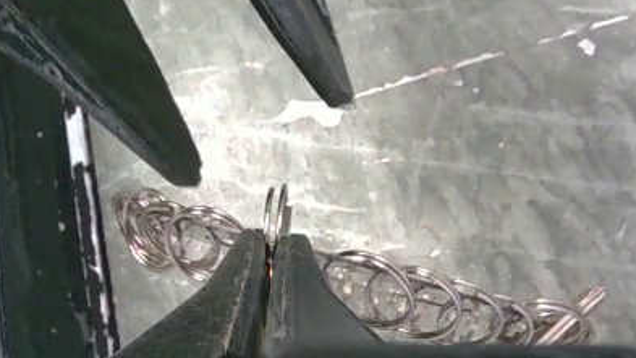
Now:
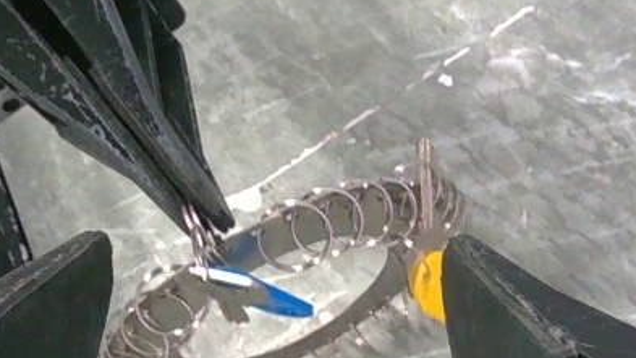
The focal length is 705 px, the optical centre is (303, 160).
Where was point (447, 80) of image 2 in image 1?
[589, 47]
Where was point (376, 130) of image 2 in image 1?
[489, 80]
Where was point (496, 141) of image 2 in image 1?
[620, 137]
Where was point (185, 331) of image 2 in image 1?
moved
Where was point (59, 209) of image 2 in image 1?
hidden
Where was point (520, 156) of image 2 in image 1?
out of view
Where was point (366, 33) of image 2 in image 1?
out of view
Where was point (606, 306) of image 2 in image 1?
out of view
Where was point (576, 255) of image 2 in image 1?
out of view
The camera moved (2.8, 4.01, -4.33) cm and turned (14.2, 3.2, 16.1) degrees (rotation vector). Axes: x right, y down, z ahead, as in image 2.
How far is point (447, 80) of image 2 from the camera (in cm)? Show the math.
In image 1: (589, 47)
Lens distortion: small
Without the rotation = (589, 47) rotated by (-14.2, -3.2, -16.1) degrees = (522, 155)
Disparity in x = 522 - 447 = 75 px
Pixels from centre = 522 - 303 = 219 px
Depth = (focal length * move right - pixels from centre * move ahead) / disparity = (705 * 2.8 - 219 * (-4.33)) / 75 = (1974 - (-948.27)) / 75 = 2922.27 / 75 = 39.0 cm
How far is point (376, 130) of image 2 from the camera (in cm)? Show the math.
In image 1: (489, 80)
Lens distortion: small
Without the rotation = (489, 80) rotated by (-14.2, -3.2, -16.1) degrees = (442, 211)
Disparity in y = 211 - 130 = 81 px
Pixels from centre = 211 - 160 = 51 px
Depth = (focal length * move down - pixels from centre * move ahead) / disparity = (705 * 4.01 - 51 * (-4.33)) / 81 = (2827.05 - (-220.83)) / 81 = 3047.88 / 81 = 37.6 cm
